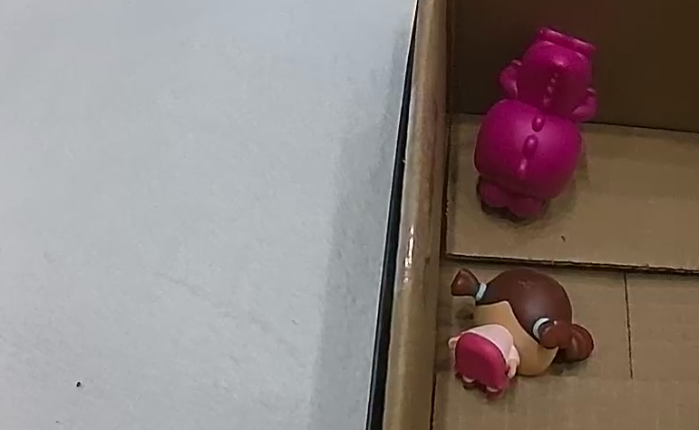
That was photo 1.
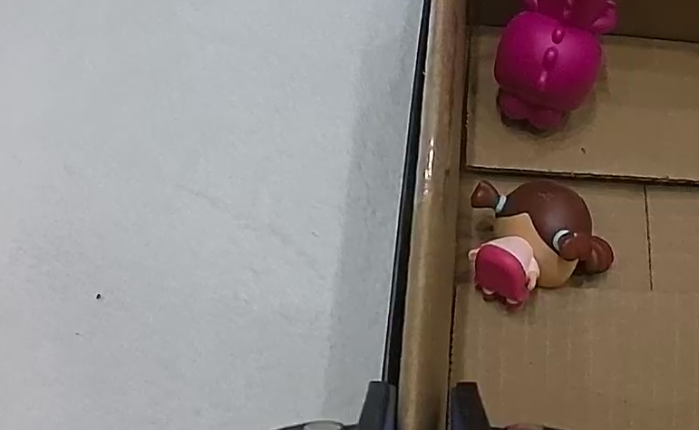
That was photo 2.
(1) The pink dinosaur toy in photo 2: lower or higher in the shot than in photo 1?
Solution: higher
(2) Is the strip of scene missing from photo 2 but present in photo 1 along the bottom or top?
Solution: top
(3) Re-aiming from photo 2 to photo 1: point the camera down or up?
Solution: up
